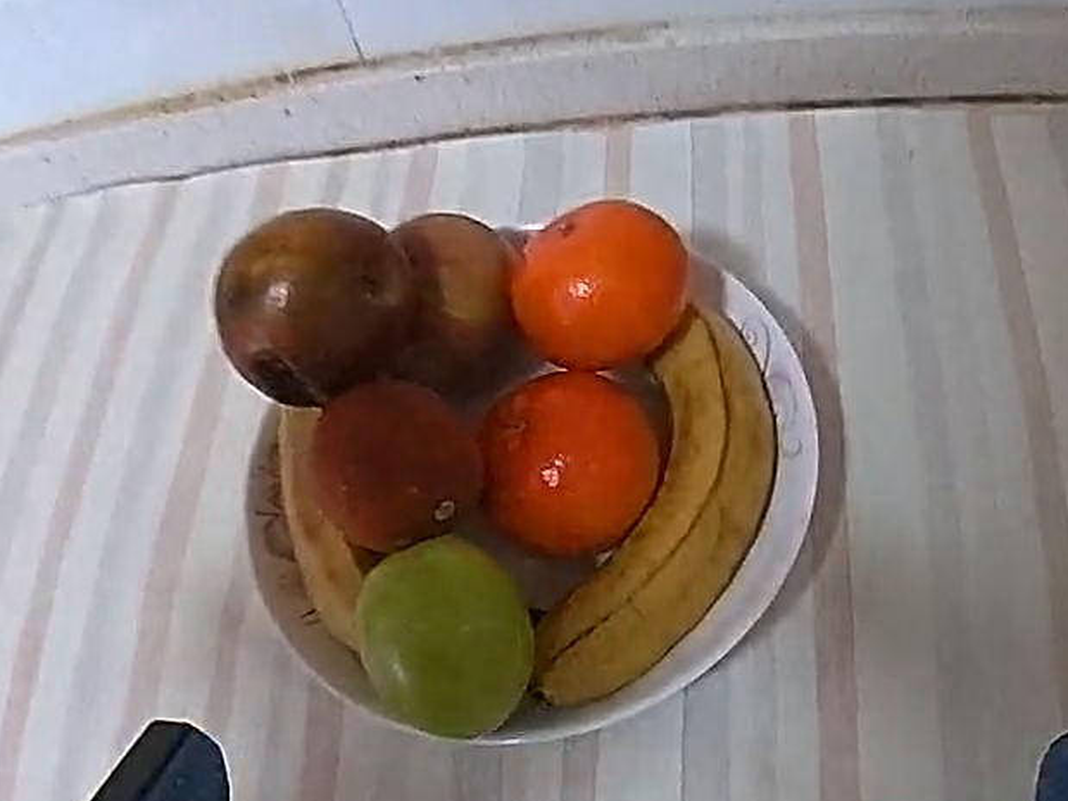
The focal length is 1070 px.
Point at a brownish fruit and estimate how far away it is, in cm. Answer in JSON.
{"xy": [401, 480], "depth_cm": 31.5}
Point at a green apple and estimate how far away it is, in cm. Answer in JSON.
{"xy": [449, 637], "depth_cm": 29.6}
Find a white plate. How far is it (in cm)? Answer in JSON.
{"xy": [801, 461], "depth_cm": 35.8}
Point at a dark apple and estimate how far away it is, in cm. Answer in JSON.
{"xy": [313, 304], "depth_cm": 31.7}
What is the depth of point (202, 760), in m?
0.106
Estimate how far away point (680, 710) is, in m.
0.351
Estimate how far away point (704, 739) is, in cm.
34.4
